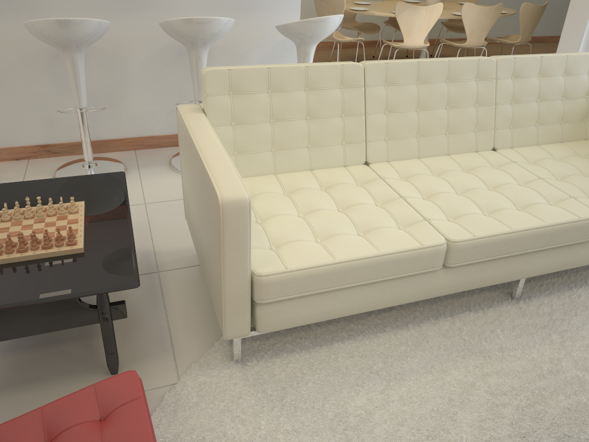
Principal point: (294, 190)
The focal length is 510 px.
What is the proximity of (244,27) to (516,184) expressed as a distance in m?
2.13

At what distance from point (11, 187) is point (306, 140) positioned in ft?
4.37

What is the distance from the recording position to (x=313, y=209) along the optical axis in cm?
215

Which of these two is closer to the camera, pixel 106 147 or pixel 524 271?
pixel 524 271

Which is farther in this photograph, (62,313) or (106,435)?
(62,313)

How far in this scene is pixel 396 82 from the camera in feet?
8.32

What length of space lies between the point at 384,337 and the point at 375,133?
3.27ft

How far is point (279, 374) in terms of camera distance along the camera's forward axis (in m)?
1.90

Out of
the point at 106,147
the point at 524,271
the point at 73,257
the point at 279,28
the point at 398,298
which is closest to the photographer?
the point at 73,257

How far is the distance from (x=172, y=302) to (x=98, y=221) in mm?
495

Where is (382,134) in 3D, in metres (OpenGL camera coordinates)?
(0.44, 0.28, -2.57)

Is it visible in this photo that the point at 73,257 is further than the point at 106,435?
Yes

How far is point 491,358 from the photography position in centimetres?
201

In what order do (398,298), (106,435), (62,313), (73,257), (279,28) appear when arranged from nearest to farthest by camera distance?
(106,435) → (62,313) → (73,257) → (398,298) → (279,28)

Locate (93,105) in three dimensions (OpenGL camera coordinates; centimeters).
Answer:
(-138, 59, -348)

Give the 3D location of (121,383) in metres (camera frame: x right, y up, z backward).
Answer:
(-0.46, -0.51, -1.35)

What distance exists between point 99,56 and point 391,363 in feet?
8.74

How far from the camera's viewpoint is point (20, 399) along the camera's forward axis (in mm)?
1759

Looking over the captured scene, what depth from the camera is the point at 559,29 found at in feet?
27.6

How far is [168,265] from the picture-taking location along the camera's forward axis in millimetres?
2487

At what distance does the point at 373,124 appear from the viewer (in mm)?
2533

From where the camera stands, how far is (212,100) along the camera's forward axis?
7.38 ft

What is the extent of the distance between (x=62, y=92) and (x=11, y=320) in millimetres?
2141
